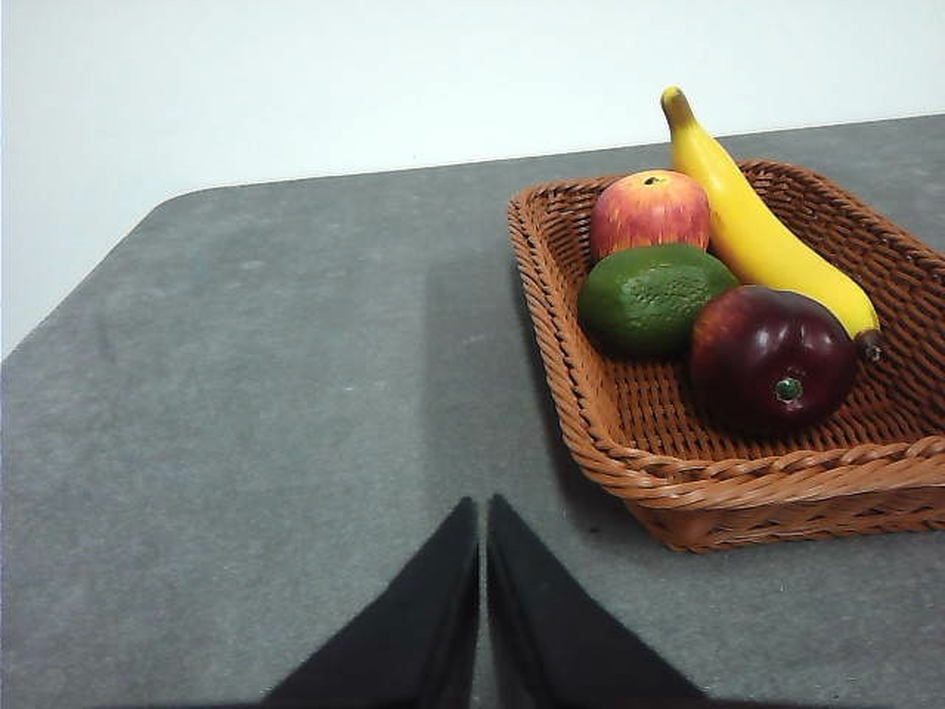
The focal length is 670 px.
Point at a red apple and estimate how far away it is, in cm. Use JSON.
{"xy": [651, 207], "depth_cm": 36.6}
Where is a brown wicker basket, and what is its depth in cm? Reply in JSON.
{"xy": [706, 488], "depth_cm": 20.4}
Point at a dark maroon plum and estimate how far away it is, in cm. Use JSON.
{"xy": [772, 358], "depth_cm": 26.6}
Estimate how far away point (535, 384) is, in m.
0.355
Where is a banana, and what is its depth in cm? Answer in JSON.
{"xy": [753, 242], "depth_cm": 36.4}
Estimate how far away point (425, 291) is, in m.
0.456
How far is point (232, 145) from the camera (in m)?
0.667
